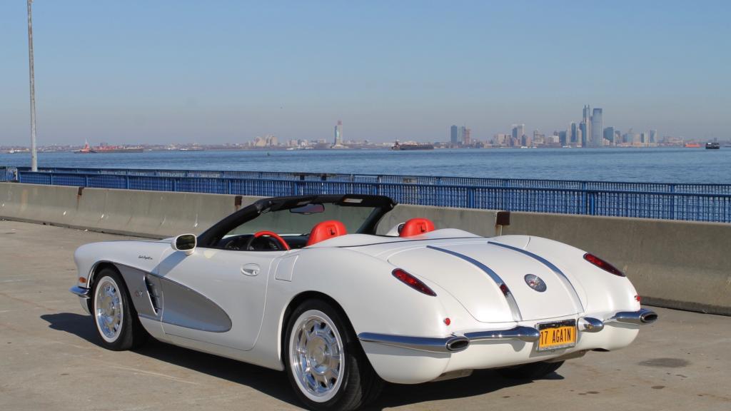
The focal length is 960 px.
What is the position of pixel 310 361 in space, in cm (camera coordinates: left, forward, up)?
(33, 586, -95)

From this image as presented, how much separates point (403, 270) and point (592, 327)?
3.99ft

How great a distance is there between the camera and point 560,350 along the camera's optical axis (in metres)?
5.66

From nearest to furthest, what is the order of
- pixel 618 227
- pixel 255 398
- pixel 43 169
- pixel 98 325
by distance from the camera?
pixel 255 398, pixel 98 325, pixel 618 227, pixel 43 169

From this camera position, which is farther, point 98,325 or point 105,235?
point 105,235

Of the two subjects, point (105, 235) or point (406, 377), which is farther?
point (105, 235)

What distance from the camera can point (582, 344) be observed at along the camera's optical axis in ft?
19.0

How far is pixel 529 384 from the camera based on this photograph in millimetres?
6641

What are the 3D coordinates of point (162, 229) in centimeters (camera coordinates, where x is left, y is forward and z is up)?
(392, 1855, -46)

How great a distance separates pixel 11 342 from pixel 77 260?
2.89ft

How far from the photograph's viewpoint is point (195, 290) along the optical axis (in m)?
6.74

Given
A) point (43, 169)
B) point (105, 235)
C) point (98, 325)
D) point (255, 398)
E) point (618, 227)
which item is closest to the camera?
point (255, 398)

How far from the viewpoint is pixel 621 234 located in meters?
10.8

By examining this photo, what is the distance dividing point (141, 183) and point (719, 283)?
1881cm

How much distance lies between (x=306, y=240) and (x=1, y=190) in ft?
64.6

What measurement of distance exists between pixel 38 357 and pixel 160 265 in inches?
52.1

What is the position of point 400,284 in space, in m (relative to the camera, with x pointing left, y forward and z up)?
(-0.19, 5.37, -0.44)

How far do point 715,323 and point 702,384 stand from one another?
2.74 meters

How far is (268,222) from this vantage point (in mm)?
6789

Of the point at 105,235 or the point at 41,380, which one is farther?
the point at 105,235

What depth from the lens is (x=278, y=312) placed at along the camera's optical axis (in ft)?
19.8

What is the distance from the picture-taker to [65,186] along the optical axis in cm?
2197

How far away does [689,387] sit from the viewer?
6.50 m
